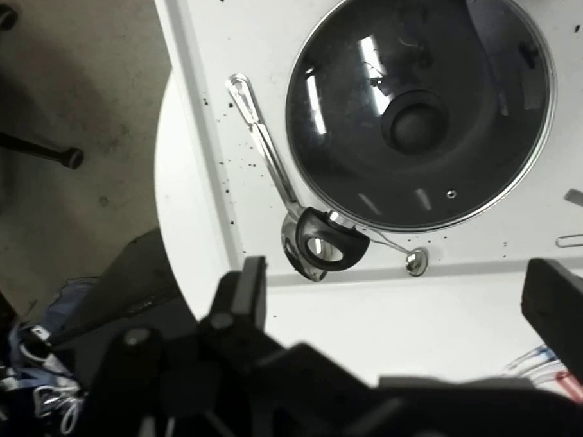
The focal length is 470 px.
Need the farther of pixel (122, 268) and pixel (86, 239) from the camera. pixel (86, 239)
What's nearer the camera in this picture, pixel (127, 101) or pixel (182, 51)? pixel (182, 51)
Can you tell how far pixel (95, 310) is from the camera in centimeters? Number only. 111.7
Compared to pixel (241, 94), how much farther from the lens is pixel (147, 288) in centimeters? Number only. 50.2
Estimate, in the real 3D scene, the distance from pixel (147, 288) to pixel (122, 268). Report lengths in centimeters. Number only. 28.4
